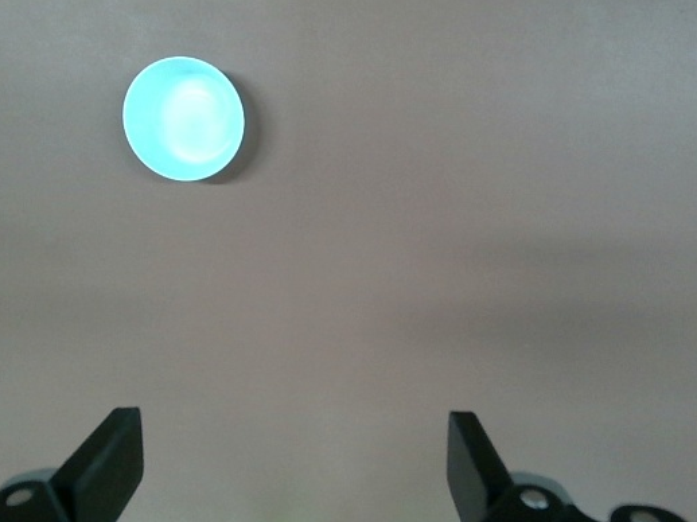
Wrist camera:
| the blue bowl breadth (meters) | 0.120 |
